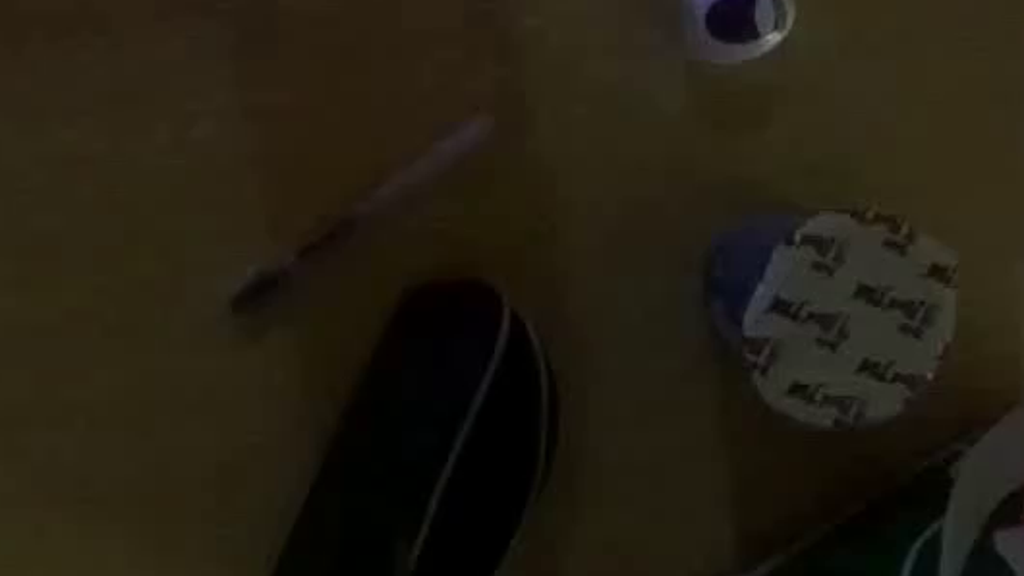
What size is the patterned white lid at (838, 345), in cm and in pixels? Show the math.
True size ~ 9.4 cm
Opposite edges: (803, 421), (898, 218)
Size in the image = sqrt((898 - 803)**2 + (421 - 218)**2) = 224 px
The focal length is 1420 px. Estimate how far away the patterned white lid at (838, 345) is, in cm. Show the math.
Depth = focal length * true size / size in the image = 1420 * 9.4 / 224 = 59.6 cm
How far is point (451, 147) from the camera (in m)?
0.626
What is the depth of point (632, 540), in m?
0.702
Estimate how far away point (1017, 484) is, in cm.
64.4
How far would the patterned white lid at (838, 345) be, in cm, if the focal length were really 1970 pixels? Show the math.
Depth = focal length * true size / size in the image = 1970 * 9.4 / 224 = 82.7 cm
